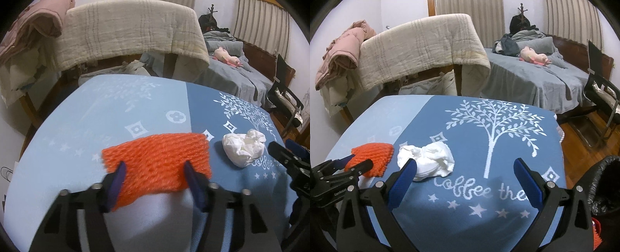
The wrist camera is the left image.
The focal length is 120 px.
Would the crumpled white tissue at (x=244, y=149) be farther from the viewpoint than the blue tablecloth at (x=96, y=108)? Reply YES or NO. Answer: NO
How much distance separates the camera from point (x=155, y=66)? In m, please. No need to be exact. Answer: 1.53 m from the camera.
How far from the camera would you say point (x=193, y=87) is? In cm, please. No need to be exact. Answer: 26 cm, roughly.
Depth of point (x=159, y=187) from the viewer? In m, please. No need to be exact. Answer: That's 0.11 m.
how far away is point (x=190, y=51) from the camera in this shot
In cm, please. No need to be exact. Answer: Its depth is about 42 cm.
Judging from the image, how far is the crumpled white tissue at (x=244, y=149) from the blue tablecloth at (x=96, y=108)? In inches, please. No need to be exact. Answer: approx 9 in
